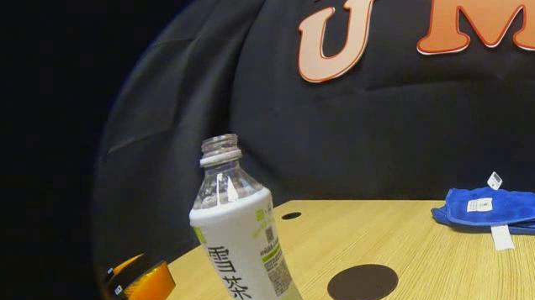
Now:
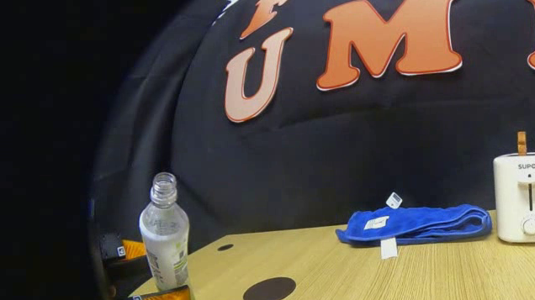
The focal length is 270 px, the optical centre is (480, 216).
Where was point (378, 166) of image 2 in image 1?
[477, 142]
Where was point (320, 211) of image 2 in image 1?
[407, 183]
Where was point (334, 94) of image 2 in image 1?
[437, 60]
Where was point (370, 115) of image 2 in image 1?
[481, 87]
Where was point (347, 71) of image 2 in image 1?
[455, 36]
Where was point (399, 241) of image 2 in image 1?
[511, 230]
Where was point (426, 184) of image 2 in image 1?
[529, 166]
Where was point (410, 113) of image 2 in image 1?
[528, 90]
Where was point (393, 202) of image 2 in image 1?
[494, 182]
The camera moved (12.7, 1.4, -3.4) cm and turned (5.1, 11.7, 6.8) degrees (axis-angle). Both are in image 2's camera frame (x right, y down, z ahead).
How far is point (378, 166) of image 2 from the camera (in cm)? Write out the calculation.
Same point in image 1: (477, 142)
Lens distortion: too large to triangulate
Depth ≈ 63.8 cm
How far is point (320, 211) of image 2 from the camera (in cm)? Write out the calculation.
Same point in image 1: (407, 183)
Lens distortion: too large to triangulate
Depth ≈ 65.9 cm
